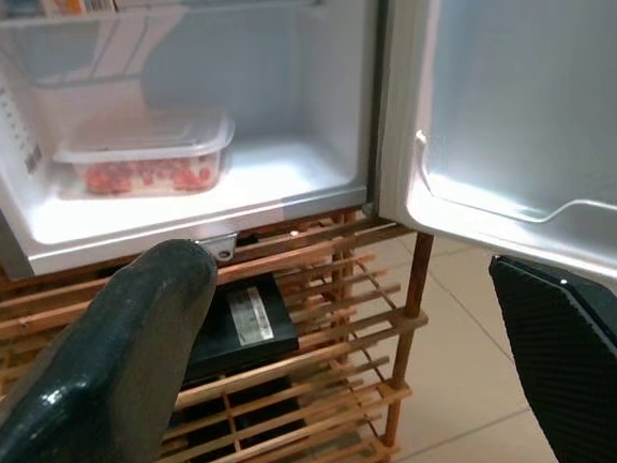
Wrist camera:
In camera coordinates, the spot at x=214, y=345 has a depth of 535 mm.
The range from the camera to the spot at x=115, y=279 is 73 mm.
Looking through the camera, the spot at x=54, y=210 is about 452 mm away.
The image puts the spot at x=289, y=334 at a depth of 560 mm.
The camera sees the spot at x=191, y=235 at a depth of 460 mm.
